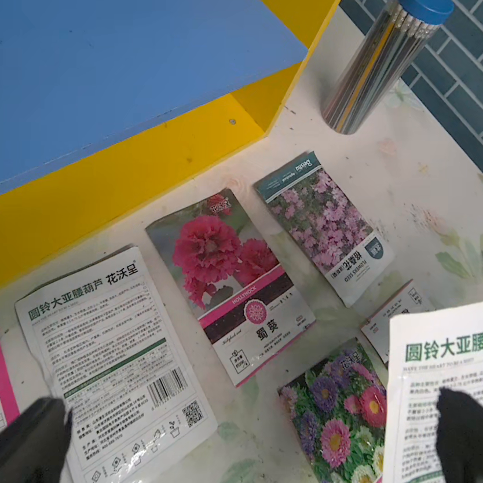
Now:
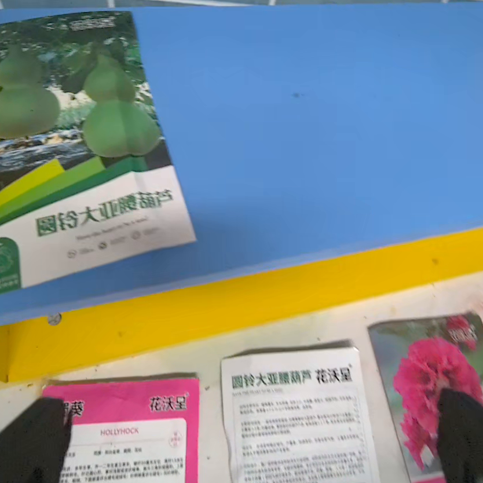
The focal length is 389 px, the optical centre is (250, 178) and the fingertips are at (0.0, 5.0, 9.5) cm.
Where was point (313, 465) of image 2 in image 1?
[118, 344]
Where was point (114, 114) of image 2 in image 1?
out of view
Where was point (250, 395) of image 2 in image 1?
[49, 318]
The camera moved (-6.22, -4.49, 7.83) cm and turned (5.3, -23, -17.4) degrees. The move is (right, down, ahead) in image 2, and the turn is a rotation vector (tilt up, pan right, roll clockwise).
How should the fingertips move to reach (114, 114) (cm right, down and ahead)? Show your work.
Match in image 1: out of view, so can't triangulate
Depth by eye ≈ 22.6 cm
Right of the camera ≈ -7.9 cm
Down from the camera ≈ -3.5 cm
Offset = (right, down, depth) - fingertips = (-7.9, -3.5, 22.6) - (0.0, 5.0, 9.5) = (-7.9, -8.5, 13.1) cm
Would closing now pinch that exact spot? no
